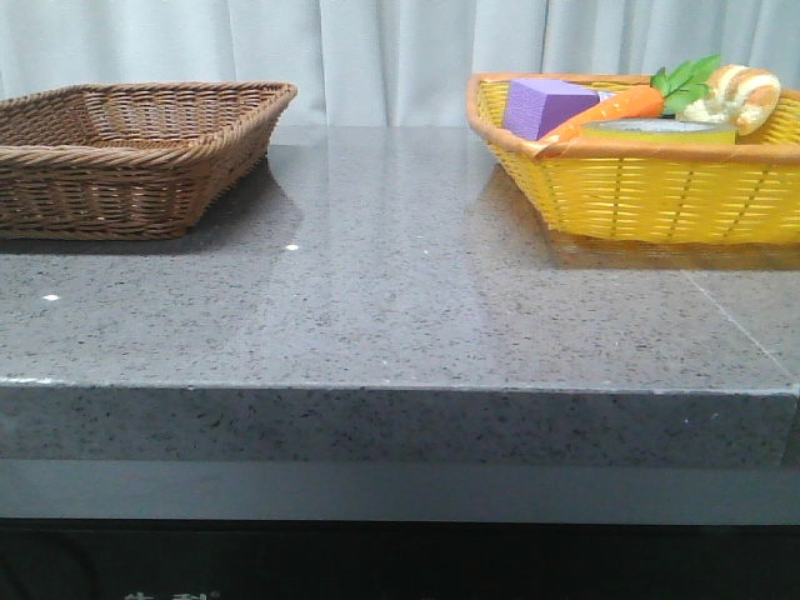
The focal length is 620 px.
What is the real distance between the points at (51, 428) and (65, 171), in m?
0.16
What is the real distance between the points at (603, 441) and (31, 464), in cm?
26.4
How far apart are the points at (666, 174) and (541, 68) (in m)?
0.53
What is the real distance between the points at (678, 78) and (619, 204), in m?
0.29
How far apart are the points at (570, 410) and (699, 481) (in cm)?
9.1
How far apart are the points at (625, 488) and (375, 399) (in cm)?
13.4
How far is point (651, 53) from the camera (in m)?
0.79
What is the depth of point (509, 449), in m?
0.26
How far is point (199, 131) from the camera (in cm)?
65.9
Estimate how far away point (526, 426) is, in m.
0.26
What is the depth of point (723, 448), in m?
0.26
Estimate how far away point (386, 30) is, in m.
0.83
